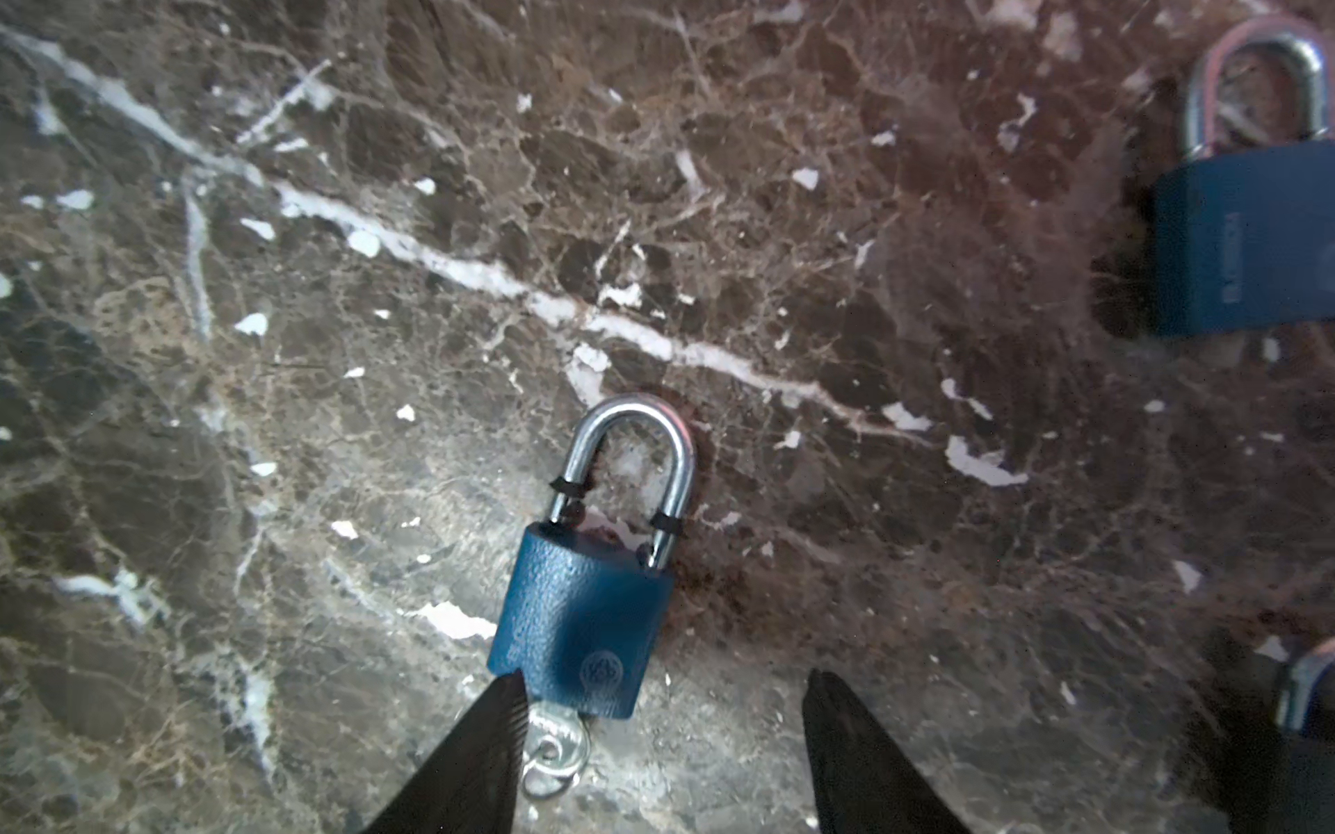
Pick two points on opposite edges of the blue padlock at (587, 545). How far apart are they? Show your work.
Real size ≈ 3.5 cm
Endpoints: (526, 528), (665, 568)
Apparent size = sqrt((665 - 526)^2 + (568 - 528)^2) = 145 px
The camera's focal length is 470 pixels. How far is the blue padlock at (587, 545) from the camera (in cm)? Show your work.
Depth = focal length * real size / apparent size = 470 * 3.5 / 145 = 11.3 cm
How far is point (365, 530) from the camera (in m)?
0.12
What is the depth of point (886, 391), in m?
0.12
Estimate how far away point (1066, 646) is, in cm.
11.9
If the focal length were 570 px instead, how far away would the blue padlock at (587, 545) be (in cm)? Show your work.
Depth = focal length * real size / apparent size = 570 * 3.5 / 145 = 13.8 cm
